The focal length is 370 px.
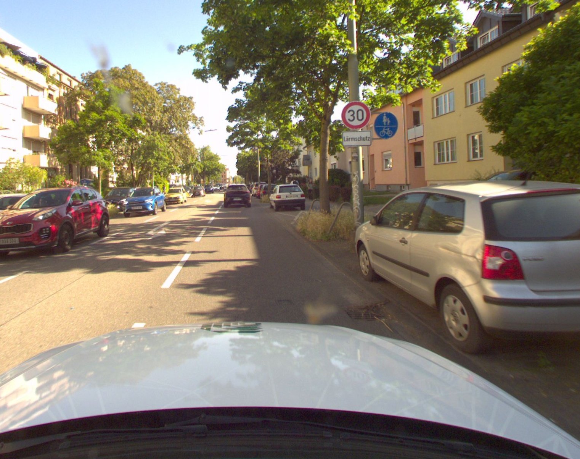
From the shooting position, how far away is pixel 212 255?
7.75 metres

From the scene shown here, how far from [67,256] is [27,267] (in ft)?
3.49

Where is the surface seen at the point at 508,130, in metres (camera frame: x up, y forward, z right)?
(1.85, 7.44, 3.93)

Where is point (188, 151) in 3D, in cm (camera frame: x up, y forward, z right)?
(1013, 4647, -1356)

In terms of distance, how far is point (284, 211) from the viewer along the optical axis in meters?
19.3

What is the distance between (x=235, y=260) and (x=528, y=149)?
6871 mm

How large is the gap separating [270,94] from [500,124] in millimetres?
5540

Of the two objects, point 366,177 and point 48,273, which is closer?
point 48,273

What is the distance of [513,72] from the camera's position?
8.52 m

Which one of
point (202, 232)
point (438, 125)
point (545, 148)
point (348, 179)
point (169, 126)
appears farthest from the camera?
point (348, 179)

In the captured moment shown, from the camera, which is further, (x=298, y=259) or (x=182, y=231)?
(x=182, y=231)

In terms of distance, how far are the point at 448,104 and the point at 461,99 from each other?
1685mm

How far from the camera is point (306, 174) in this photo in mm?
74175

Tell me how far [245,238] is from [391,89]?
653 centimetres

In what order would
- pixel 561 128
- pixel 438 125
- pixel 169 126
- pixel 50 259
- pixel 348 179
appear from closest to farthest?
1. pixel 561 128
2. pixel 50 259
3. pixel 438 125
4. pixel 169 126
5. pixel 348 179

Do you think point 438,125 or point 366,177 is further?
point 366,177

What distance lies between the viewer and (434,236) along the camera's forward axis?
158 inches

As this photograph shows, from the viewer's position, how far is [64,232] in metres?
8.35

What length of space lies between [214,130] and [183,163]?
1089cm

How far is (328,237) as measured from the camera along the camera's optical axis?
388 inches

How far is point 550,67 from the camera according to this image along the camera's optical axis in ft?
25.4

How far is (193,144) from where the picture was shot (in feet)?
144

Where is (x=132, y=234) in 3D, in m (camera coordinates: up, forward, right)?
(-0.18, 10.89, -4.88)
